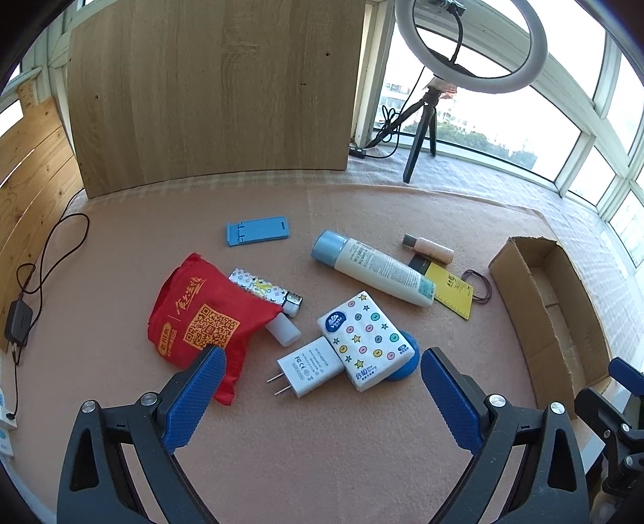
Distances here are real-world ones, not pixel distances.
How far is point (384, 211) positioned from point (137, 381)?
38.3 centimetres

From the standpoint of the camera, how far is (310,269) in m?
0.277

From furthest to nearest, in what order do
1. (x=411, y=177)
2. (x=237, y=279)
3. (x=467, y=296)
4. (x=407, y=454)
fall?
1. (x=411, y=177)
2. (x=467, y=296)
3. (x=237, y=279)
4. (x=407, y=454)

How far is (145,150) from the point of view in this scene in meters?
0.311

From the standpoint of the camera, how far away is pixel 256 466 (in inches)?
6.10

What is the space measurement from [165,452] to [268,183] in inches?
15.11

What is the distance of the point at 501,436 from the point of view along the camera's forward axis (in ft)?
0.150

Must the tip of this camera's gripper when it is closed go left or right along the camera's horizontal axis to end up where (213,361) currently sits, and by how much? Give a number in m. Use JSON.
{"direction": "left", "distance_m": 0.048}

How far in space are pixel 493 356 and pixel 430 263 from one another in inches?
5.66

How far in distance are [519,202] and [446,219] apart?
32.8cm

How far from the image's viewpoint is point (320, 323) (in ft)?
0.716

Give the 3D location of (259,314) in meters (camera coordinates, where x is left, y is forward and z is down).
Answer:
(0.055, 0.205, 0.034)

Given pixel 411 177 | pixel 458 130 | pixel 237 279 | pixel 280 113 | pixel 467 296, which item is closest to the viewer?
pixel 237 279

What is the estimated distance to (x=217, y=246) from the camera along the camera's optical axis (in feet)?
0.932

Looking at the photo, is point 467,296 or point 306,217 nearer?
point 467,296

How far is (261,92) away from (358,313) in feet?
1.134

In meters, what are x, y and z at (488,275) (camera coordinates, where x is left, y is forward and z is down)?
(-0.240, 0.302, 0.000)

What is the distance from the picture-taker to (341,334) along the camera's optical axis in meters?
0.204

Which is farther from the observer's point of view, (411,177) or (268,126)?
(411,177)

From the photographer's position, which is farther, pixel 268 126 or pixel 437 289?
pixel 268 126

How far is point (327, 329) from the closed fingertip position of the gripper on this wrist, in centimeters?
8.2

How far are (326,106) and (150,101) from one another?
29.5 centimetres

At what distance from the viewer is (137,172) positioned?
334 millimetres

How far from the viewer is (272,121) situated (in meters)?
0.332

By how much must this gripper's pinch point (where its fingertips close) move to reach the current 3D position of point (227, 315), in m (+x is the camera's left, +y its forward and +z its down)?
(0.078, 0.059, -0.002)

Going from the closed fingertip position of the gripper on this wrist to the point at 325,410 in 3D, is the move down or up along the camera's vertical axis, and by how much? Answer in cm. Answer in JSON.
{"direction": "down", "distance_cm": 8.2}

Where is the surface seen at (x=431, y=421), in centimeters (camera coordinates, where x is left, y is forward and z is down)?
(-10.2, 18.9, 13.8)
